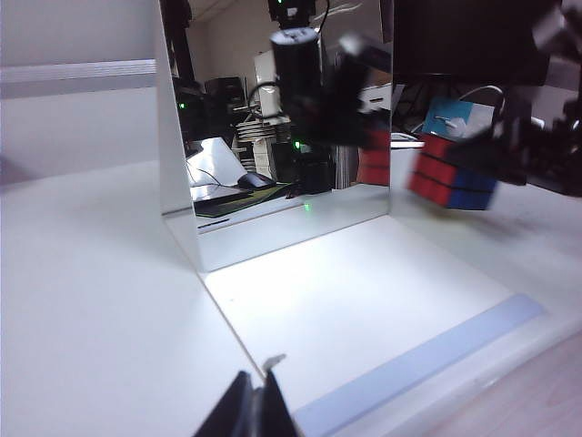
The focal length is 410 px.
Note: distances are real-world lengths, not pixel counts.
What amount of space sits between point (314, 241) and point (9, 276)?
24.0 centimetres

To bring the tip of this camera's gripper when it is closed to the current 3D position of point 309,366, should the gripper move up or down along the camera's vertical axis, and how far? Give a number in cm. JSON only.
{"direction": "down", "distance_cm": 4.8}

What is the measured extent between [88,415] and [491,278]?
0.288 metres

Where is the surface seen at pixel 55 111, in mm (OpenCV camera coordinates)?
(-311, -138, 529)

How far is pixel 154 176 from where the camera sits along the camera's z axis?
0.490 metres

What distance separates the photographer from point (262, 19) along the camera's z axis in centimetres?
27.0

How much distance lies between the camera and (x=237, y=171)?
0.302m

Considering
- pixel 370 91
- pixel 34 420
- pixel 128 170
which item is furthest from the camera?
pixel 128 170

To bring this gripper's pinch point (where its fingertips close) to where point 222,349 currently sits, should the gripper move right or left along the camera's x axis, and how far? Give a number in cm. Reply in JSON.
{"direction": "left", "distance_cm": 3.8}

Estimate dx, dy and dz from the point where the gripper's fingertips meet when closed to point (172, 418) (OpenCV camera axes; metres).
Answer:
(-0.055, 0.064, 0.117)

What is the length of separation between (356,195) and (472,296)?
132 millimetres

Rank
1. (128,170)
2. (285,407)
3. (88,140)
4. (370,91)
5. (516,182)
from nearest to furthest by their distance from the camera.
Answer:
1. (285,407)
2. (516,182)
3. (370,91)
4. (128,170)
5. (88,140)

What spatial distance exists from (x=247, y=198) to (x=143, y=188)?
0.198 metres

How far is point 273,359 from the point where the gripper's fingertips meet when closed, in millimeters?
159

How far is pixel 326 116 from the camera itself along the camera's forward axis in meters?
0.324

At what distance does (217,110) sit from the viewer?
27.8cm

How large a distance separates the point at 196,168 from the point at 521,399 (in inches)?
9.50

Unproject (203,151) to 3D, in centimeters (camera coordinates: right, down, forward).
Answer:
(-6.6, -4.7, 28.4)

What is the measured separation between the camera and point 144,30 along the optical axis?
0.576 meters

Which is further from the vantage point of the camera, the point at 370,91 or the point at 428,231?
the point at 428,231

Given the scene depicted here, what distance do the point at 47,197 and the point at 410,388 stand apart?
40.2cm

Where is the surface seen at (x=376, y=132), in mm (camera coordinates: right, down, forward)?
(68, -76, 361)

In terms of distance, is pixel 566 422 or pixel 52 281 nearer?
pixel 566 422

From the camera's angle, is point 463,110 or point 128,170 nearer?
point 128,170

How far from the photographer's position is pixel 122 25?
55.8 centimetres

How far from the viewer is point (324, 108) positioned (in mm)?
320

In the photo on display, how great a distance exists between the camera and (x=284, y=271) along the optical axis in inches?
12.84
